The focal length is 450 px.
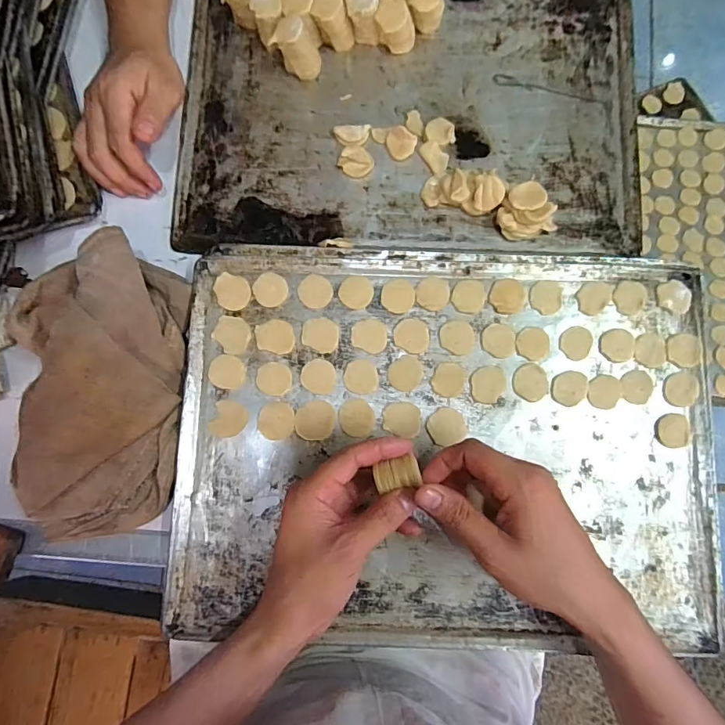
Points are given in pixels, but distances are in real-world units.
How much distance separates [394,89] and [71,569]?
118.2cm

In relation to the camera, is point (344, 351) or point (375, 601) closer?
point (375, 601)

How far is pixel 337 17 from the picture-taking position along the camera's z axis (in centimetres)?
47.1

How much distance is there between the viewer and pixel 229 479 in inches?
14.80

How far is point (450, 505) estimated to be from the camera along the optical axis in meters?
0.29

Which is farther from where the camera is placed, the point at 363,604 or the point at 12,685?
the point at 12,685

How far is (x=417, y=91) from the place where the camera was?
1.617 ft

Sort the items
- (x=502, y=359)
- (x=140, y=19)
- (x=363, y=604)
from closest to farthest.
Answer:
(x=363, y=604), (x=502, y=359), (x=140, y=19)

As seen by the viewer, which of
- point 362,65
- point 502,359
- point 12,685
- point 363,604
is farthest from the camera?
point 12,685

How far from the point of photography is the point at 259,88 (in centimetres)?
49.4

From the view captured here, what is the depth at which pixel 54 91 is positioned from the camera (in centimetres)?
48.0

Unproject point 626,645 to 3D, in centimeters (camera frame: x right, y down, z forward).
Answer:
(16.2, 17.5, 25.9)

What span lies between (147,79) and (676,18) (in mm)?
1840

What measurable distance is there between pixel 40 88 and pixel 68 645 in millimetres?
1018

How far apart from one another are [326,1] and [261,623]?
1.806 feet

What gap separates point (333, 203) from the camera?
0.46m

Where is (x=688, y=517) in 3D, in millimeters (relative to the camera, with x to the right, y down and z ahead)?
(277, 134, 369)

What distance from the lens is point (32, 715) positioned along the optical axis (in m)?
0.86

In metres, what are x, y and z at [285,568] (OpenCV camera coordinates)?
(-0.050, 0.134, 0.275)

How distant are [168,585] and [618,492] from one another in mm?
387

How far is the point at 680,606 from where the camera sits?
352 mm

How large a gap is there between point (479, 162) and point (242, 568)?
0.45m
